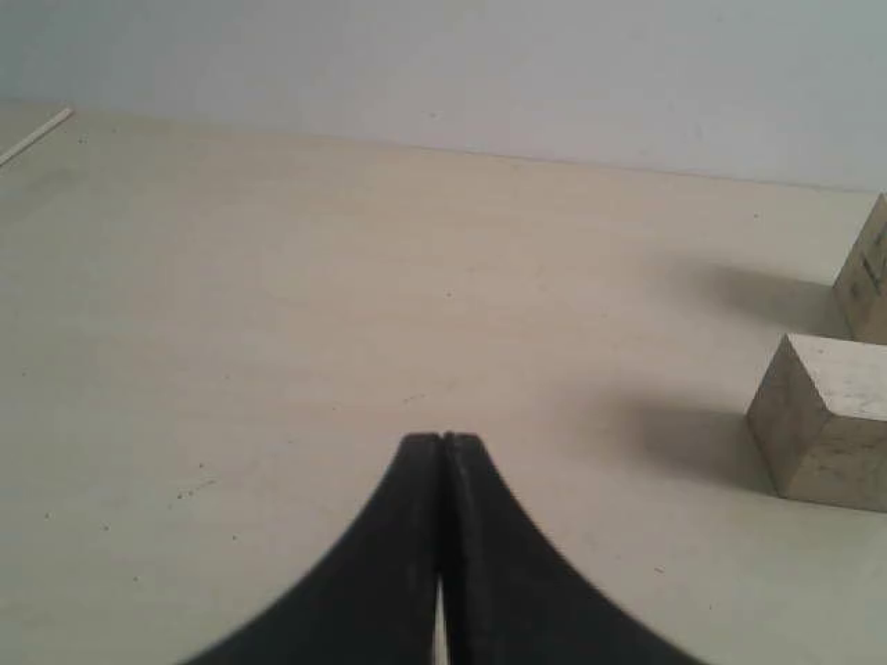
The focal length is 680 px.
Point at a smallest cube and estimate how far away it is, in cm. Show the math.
Position in the image: (818, 412)
Endpoints: (817, 337), (817, 502)
Size in the image = 502 - 337 = 165 px
True size ≈ 7.9 cm
Depth = focal length * true size / size in the image = 680 * 7.9 / 165 = 32.6 cm
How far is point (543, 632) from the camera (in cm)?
6.3
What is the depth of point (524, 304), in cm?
46.1
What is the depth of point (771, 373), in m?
0.349
